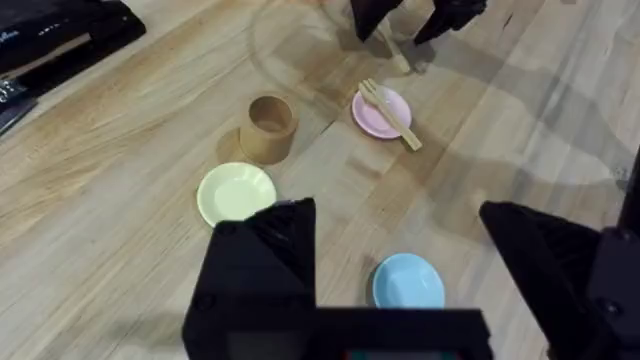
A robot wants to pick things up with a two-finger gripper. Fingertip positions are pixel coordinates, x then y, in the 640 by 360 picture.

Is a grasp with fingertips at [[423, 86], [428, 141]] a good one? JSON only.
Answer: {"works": false, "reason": "misses"}

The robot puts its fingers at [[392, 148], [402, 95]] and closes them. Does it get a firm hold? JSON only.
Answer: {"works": true}

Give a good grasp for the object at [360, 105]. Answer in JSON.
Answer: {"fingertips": [[346, 107], [411, 124]]}

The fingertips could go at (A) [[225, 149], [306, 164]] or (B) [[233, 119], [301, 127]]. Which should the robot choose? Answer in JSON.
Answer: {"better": "B", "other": "slips"}

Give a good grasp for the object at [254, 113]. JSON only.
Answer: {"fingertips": [[230, 121], [303, 137]]}

